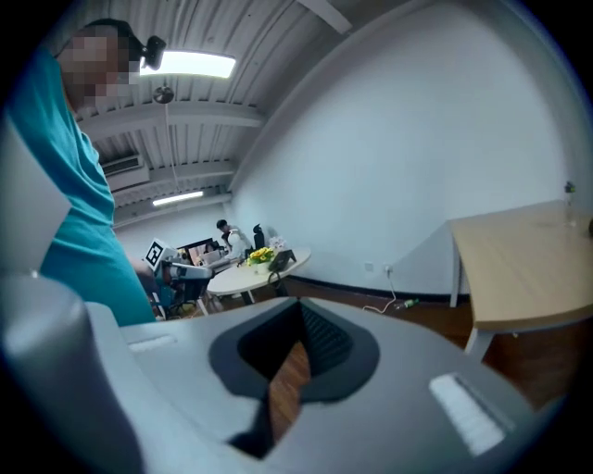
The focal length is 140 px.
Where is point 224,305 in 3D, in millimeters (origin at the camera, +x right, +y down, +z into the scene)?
(-1233, 1212, 2067)

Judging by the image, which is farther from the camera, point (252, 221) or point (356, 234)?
point (252, 221)

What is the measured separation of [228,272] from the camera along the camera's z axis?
3.707 feet

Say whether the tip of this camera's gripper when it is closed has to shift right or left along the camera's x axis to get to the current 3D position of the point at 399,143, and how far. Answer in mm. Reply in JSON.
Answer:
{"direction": "right", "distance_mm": 764}

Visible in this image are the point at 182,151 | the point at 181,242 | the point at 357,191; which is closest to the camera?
the point at 357,191

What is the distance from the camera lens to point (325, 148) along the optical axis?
1270 mm

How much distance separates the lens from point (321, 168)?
1385 mm

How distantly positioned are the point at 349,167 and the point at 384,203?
1.461 ft

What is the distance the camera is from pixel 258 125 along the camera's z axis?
66.86 inches

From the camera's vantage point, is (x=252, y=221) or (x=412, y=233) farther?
(x=252, y=221)

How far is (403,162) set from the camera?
32.58 inches

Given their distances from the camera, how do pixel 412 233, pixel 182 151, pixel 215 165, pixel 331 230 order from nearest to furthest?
pixel 412 233 < pixel 331 230 < pixel 182 151 < pixel 215 165

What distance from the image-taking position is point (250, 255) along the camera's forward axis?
87.1cm

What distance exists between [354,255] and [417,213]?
28.45 inches

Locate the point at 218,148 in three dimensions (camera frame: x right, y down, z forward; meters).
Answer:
(-1.525, -1.638, 2.242)

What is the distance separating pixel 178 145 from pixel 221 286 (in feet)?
8.18

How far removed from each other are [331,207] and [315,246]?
564 mm

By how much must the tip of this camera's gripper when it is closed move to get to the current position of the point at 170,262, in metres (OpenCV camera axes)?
(-0.294, 0.015, 0.154)

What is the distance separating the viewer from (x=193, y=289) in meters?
0.29

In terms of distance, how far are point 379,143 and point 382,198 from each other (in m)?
0.45

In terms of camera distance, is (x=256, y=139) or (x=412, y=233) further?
(x=256, y=139)

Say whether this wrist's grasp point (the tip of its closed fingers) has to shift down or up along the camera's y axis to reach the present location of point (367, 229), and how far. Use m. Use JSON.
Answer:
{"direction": "up", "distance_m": 0.094}

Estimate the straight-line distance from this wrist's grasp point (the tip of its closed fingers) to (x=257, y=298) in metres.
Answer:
2.18

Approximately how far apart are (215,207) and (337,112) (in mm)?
4022

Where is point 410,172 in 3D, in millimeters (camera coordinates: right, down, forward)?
(828, -446, 812)

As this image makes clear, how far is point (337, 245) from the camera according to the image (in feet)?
4.96

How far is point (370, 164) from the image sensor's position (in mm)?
1023
